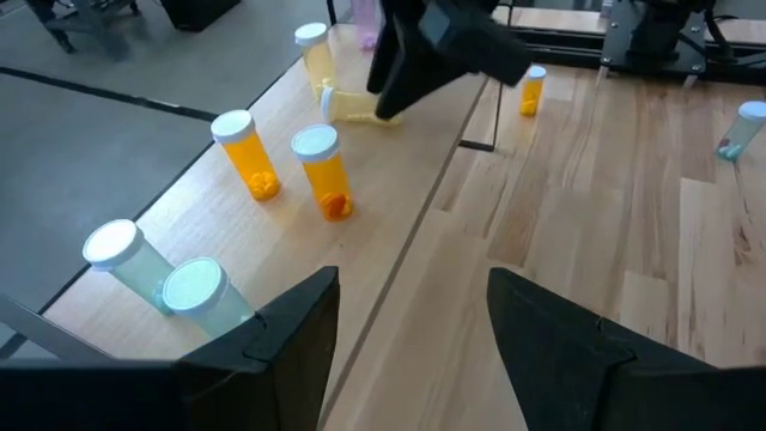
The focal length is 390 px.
The physical width of the yellow medicine bottle at (232,127) comes out to 22 millimeters.
Physically, the yellow medicine bottle at (232,127) is about 64 millimeters in length.
